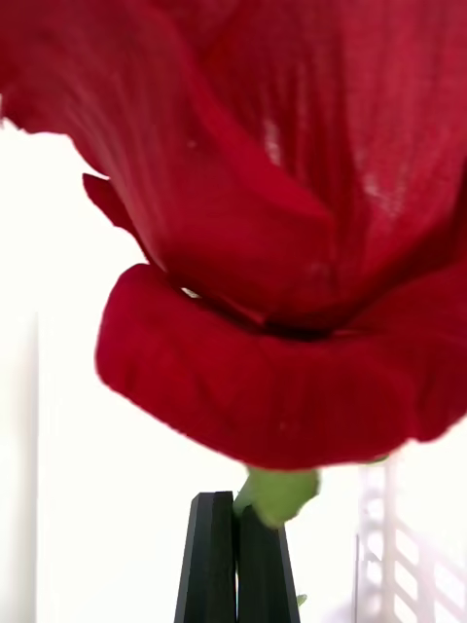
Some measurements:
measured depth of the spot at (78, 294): 26.9 cm
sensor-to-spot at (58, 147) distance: 26.8 cm
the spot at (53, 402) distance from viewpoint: 26.7 cm
